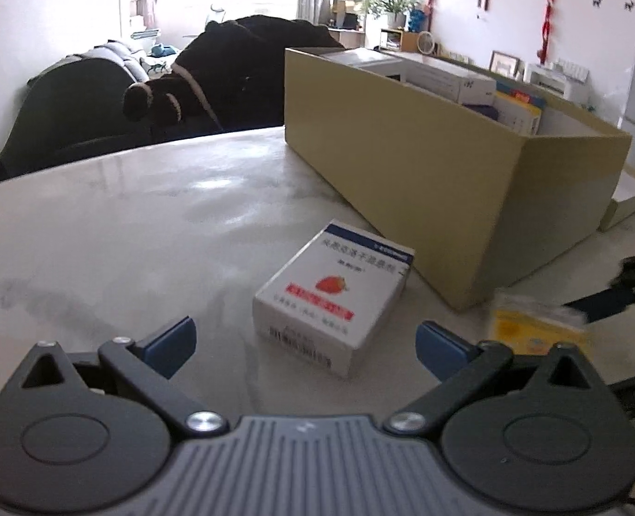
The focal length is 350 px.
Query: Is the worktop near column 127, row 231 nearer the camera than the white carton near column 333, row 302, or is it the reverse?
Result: white carton
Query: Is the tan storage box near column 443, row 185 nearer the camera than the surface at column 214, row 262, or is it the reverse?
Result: tan storage box near column 443, row 185
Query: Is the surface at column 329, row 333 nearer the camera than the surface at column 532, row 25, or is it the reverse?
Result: surface at column 329, row 333
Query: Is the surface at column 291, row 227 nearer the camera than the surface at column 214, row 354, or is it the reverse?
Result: surface at column 214, row 354
